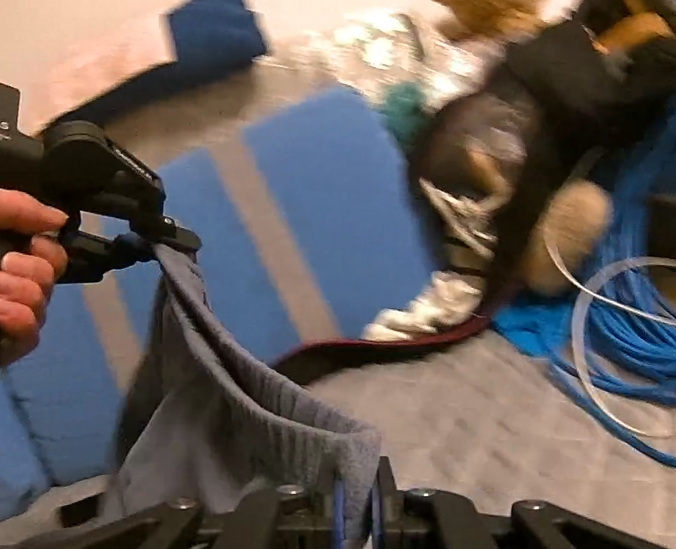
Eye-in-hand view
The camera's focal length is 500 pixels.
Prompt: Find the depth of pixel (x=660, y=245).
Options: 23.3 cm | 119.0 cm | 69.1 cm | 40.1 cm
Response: 40.1 cm

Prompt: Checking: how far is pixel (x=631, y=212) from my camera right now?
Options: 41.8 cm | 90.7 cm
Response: 41.8 cm

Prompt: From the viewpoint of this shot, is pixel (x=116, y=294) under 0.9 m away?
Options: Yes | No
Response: Yes

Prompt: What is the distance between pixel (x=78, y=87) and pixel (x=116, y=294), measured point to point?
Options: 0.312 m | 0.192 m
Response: 0.312 m

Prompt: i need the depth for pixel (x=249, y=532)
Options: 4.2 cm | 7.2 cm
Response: 7.2 cm

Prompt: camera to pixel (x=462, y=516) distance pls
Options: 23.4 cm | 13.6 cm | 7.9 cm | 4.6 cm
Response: 7.9 cm

